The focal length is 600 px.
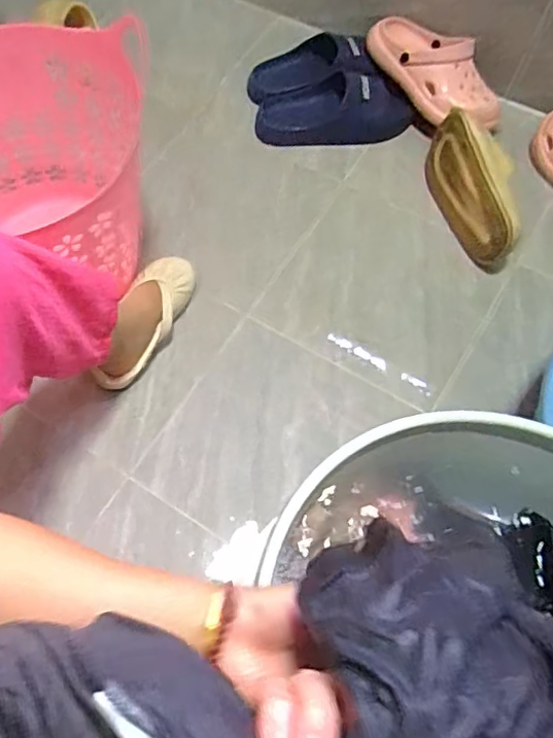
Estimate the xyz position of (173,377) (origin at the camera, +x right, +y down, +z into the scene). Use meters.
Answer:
(-0.159, 0.014, 0.882)

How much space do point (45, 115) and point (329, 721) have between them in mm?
906

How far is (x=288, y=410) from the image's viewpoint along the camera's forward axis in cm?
87.3

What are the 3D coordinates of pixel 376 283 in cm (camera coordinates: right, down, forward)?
(15.1, -13.4, 99.7)

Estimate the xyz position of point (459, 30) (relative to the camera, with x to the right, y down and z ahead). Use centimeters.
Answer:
(31.4, -60.1, 115.3)

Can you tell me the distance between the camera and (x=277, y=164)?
1.122 metres

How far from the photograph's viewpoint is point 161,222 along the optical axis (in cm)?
100.2

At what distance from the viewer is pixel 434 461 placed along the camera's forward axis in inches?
20.42

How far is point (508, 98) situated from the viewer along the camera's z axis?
1191mm

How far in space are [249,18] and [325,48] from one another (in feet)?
0.745

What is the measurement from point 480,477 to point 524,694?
0.263 meters

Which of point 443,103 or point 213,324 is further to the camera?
point 443,103

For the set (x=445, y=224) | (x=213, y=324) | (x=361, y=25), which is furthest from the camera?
(x=361, y=25)

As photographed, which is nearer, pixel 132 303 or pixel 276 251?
pixel 132 303

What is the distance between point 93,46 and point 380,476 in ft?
2.179

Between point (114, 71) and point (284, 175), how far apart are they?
1.225ft

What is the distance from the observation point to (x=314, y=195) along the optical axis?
107.6 centimetres

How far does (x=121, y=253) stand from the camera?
0.820m

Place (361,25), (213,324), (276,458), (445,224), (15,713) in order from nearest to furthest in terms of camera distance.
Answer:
(15,713)
(276,458)
(213,324)
(445,224)
(361,25)

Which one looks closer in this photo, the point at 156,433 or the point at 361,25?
the point at 156,433

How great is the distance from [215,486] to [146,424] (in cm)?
13.7

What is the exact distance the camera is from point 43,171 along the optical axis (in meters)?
0.956

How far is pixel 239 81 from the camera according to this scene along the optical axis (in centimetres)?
118.6
